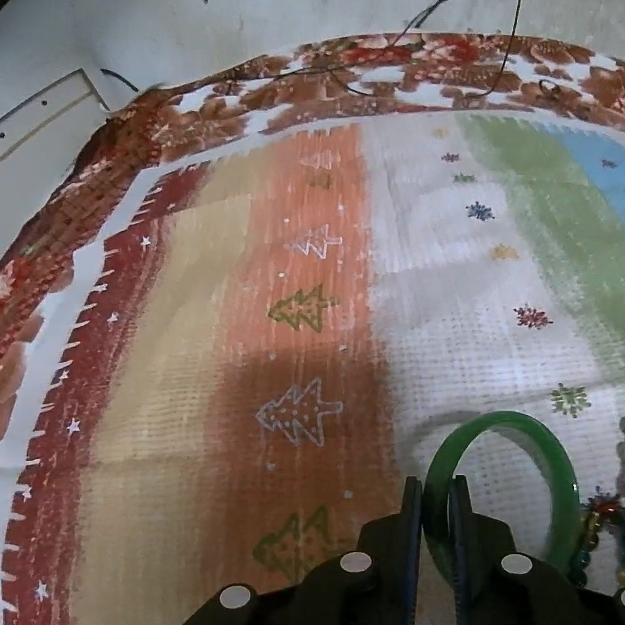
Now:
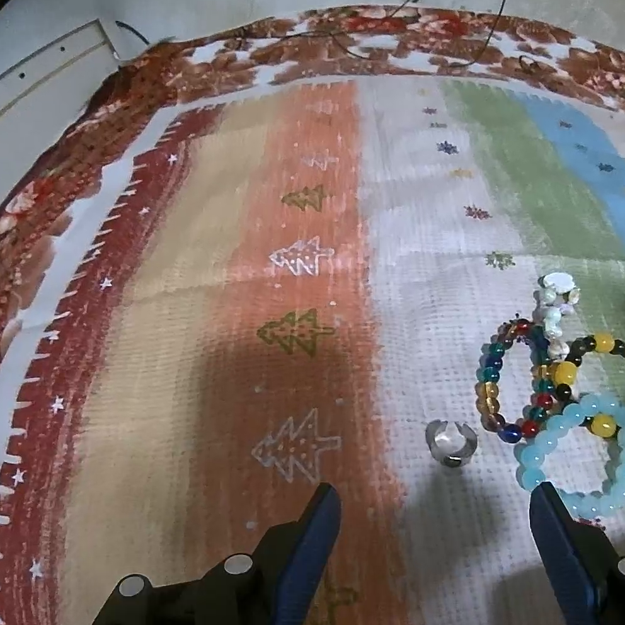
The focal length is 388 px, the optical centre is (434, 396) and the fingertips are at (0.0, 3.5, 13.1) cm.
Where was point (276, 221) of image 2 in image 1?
[263, 349]
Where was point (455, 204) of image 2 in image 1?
[503, 307]
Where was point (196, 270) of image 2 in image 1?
[166, 428]
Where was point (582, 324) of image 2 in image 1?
out of view
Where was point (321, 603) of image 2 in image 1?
out of view
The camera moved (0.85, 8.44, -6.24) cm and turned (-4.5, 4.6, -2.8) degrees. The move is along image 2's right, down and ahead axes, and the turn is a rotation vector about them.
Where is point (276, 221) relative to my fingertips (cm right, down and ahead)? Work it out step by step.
Match in image 1: (263, 349)
Lens distortion: too large to triangulate
Estimated depth ≈ 25.0 cm
Right of the camera ≈ -11.7 cm
Down from the camera ≈ -13.0 cm
Offset = (right, down, depth) − fingertips = (-11.7, -13.0, 25.0) − (0.0, 3.5, 13.1) = (-11.7, -16.5, 11.9) cm
Would closing now pinch that exact spot? no
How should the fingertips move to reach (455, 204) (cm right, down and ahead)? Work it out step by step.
Match in image 1: (503, 307)
Lens distortion: too large to triangulate
Estimated depth ≈ 28.2 cm
Right of the camera ≈ 1.7 cm
Down from the camera ≈ -15.3 cm
Offset = (right, down, depth) − fingertips = (1.7, -15.3, 28.2) − (0.0, 3.5, 13.1) = (1.7, -18.8, 15.1) cm
Would closing now pinch that exact spot? no
